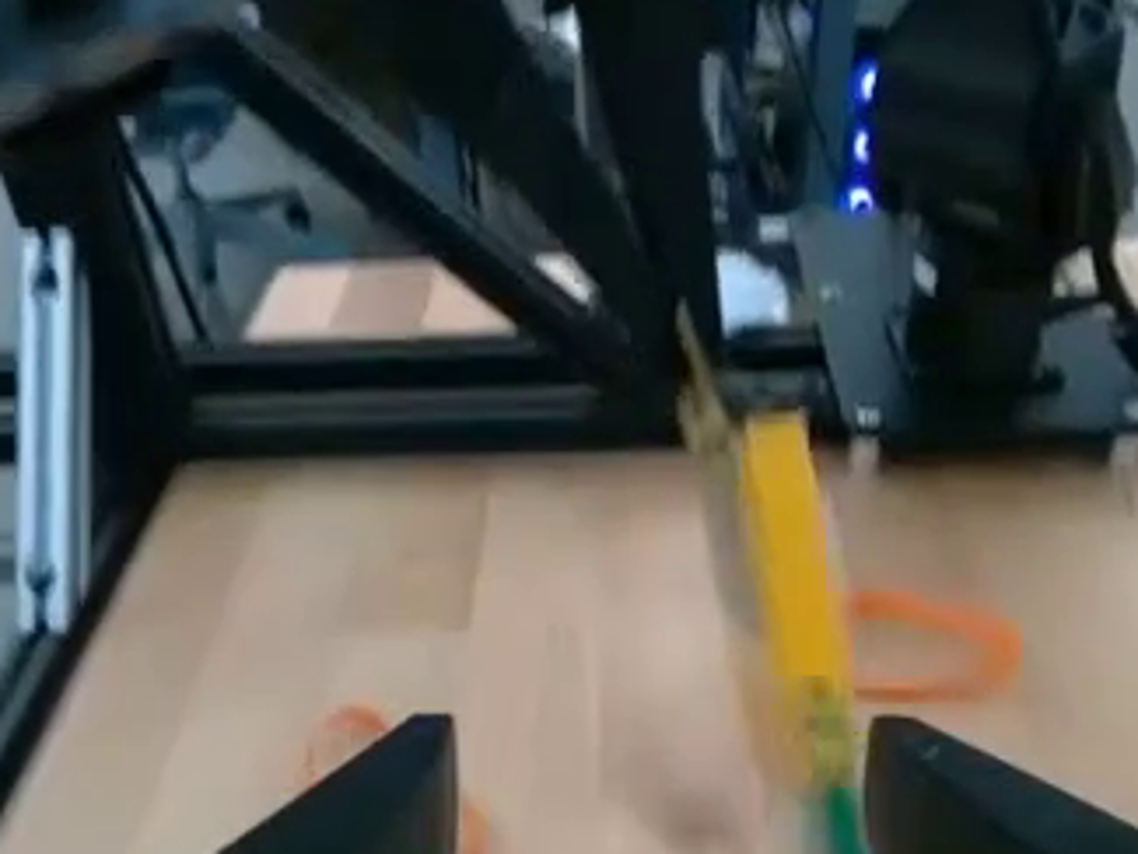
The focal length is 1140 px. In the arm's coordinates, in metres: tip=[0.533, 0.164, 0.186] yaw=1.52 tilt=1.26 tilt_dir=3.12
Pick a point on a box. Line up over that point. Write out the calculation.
Box: pixel (786, 614)
Going straight down, the gripper lands: below the image
Gap right in the image ≈ 0.019 m
Gap up in the image ≈ 0.048 m
Image right, in the arm's axes = (cos(yaw), sin(yaw)) = (cos(1.52), sin(1.52)) = (0.051, 0.999)
Image up, in the arm's axes = (-sin(yaw), cos(yaw)) = (-0.999, 0.051)
Move = gap right × image right + gap up × image up = 0.019 × (0.051, 0.999) + 0.048 × (-0.999, 0.051) = (-0.047, 0.021) m
New position = tip + move = (0.533, 0.164) + (-0.047, 0.021) = (0.486, 0.185) m
Length of the move = √((-0.047)² + 0.021²) = 0.051 m
Lined up already (within 0.02 m)? 0.051 ≥ 0.02, so no
